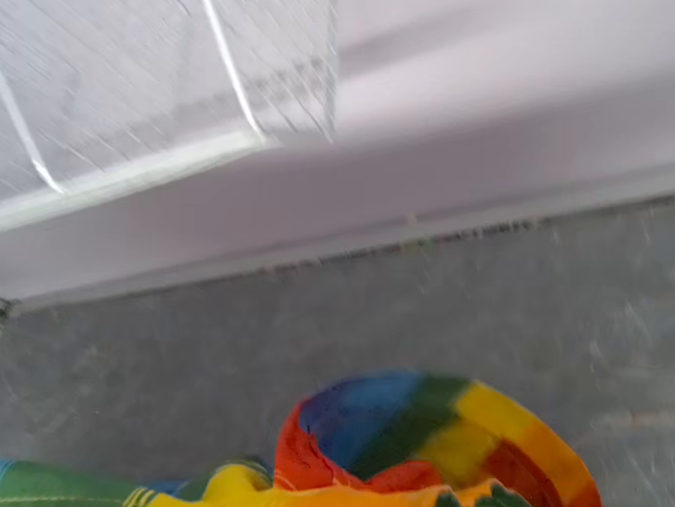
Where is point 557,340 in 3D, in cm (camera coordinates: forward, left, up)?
(41.3, -16.8, -6.1)

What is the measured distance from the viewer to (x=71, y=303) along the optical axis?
75.1cm

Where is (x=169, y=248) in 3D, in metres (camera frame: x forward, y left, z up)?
(0.638, 0.184, 0.007)

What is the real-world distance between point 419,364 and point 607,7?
0.281m

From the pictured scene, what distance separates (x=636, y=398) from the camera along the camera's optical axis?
371 mm

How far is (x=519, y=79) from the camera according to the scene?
1.177 ft

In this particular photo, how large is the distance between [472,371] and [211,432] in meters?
0.258

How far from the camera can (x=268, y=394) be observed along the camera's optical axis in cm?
52.6

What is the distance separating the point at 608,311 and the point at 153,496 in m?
0.349

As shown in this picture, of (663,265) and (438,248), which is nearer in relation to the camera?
(663,265)

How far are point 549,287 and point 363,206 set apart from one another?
177 mm

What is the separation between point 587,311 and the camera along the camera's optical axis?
411 mm

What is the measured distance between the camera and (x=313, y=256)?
1.876 ft

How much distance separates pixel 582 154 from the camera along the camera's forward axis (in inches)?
15.95

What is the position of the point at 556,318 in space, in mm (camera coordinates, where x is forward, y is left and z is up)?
(420, -170, -46)

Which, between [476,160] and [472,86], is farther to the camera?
[476,160]

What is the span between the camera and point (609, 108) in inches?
14.33

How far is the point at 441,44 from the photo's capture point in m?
0.347

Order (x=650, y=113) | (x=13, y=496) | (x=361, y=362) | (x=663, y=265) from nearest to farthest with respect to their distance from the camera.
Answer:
(x=13, y=496) → (x=650, y=113) → (x=663, y=265) → (x=361, y=362)

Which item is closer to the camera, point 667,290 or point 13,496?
point 13,496

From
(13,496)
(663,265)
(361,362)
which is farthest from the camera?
(361,362)

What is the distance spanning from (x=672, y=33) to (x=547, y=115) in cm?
9.1

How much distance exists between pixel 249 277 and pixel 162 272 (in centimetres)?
13.6
